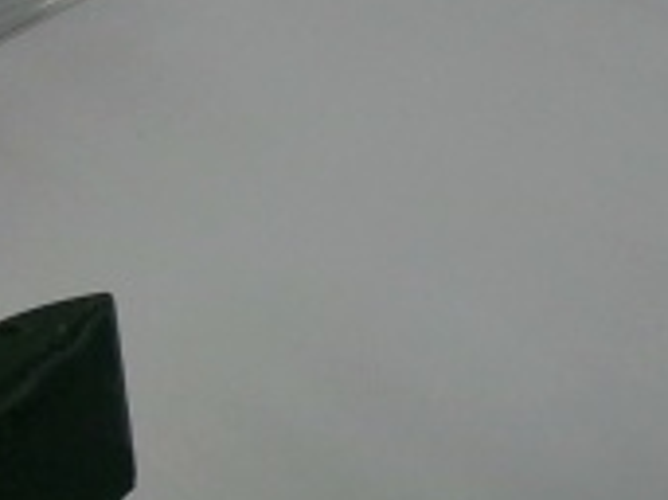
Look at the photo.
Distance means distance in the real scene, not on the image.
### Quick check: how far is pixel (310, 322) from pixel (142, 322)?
48 mm

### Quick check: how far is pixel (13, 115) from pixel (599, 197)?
208 mm

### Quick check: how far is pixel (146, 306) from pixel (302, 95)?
99 mm

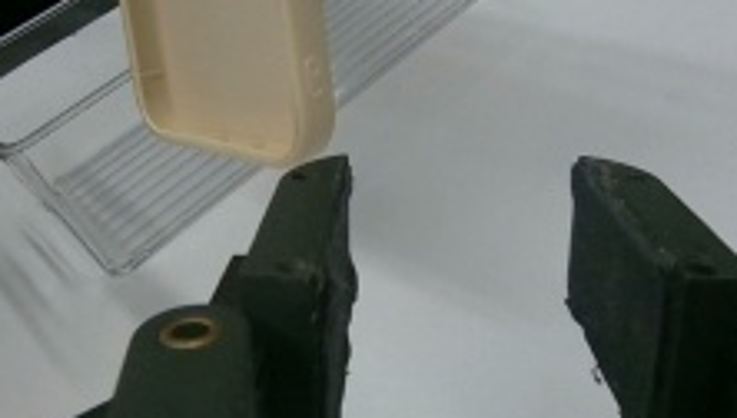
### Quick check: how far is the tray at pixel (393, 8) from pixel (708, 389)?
339 mm

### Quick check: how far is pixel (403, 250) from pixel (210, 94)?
88 mm

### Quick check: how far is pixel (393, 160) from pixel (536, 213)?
69 mm

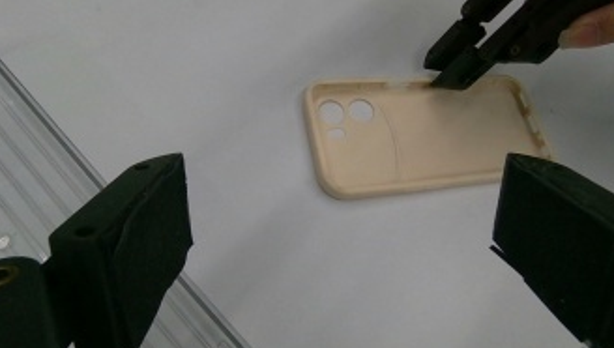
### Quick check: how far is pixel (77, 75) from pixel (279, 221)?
149 mm

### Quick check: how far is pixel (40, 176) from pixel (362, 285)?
181 mm

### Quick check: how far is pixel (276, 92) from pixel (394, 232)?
117 mm

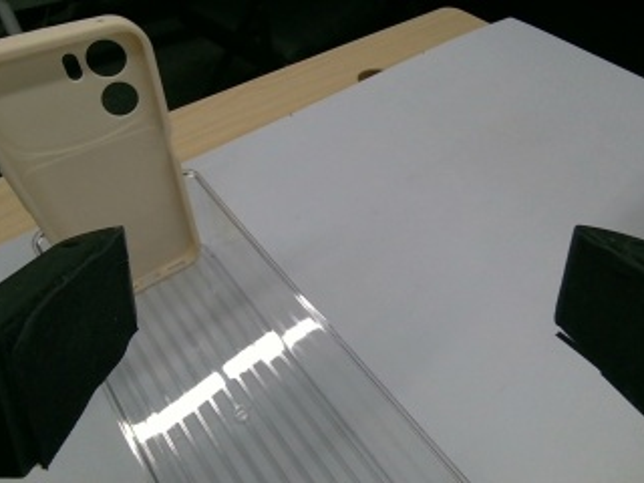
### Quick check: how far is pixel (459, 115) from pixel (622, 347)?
416 mm

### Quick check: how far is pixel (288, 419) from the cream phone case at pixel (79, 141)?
187 mm

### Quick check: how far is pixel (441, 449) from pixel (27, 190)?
260 mm

